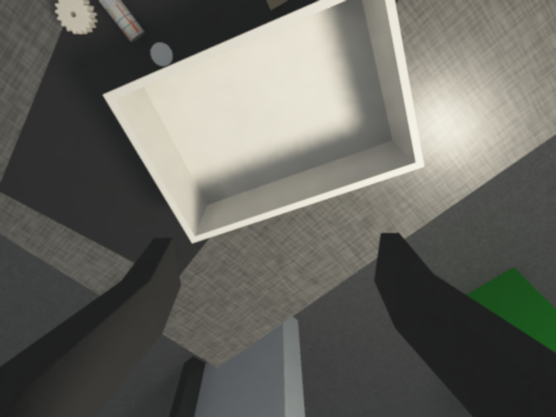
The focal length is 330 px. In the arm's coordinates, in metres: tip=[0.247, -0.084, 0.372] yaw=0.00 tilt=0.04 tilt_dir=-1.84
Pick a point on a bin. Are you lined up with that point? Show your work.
Bin: at (276, 116)
Spot straight below the gripper: (276, 103)
Offset right in the picture: about 0.000 m
Offset up in the picture: about -0.015 m
Picture right, in the arm's axes = (cos(yaw), sin(yaw)) = (cos(0.00), sin(0.00)) = (1.000, 0.000)
Picture up, in the arm's axes = (-sin(yaw), cos(yaw)) = (0.000, 1.000)
Move = offset right * picture right + offset up * picture up = 0.000 * (1.000, 0.000) + (-0.015) * (0.000, 1.000) = (0.000, -0.015) m
Target = tip + move = (0.247, -0.084) + (0.000, -0.015) = (0.247, -0.099) m
Length of the move = sqrt(0.000^2 + (-0.015)^2) = 0.015 m
Lined up (within 0.02 m)? 0.015 < 0.02, so yes
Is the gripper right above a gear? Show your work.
Gear: at (76, 16)
Spot straight below the gripper: (276, 103)
Offset right in the picture: about -0.206 m
Offset up in the picture: about 0.093 m
Picture right, in the arm's axes = (cos(yaw), sin(yaw)) = (cos(0.00), sin(0.00)) = (1.000, 0.000)
Picture up, in the arm's axes = (-sin(yaw), cos(yaw)) = (0.000, 1.000)
Move = offset right * picture right + offset up * picture up = -0.206 * (1.000, 0.000) + 0.093 * (0.000, 1.000) = (-0.206, 0.093) m
Target = tip + move = (0.247, -0.084) + (-0.206, 0.093) = (0.041, 0.009) m
Length of the move = sqrt((-0.206)^2 + 0.093^2) = 0.226 m
Lined up (within 0.02 m)? 0.226 >= 0.02, so no
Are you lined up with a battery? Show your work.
Battery: at (123, 18)
Spot straight below the gripper: (276, 103)
Offset right in the picture: about -0.156 m
Offset up in the picture: about 0.090 m
Picture right, in the arm's axes = (cos(yaw), sin(yaw)) = (cos(0.00), sin(0.00)) = (1.000, 0.000)
Picture up, in the arm's axes = (-sin(yaw), cos(yaw)) = (0.000, 1.000)
Move = offset right * picture right + offset up * picture up = -0.156 * (1.000, 0.000) + 0.090 * (0.000, 1.000) = (-0.156, 0.090) m
Target = tip + move = (0.247, -0.084) + (-0.156, 0.090) = (0.091, 0.006) m
Length of the move = sqrt((-0.156)^2 + 0.090^2) = 0.180 m
Lined up (within 0.02 m)? 0.180 >= 0.02, so no
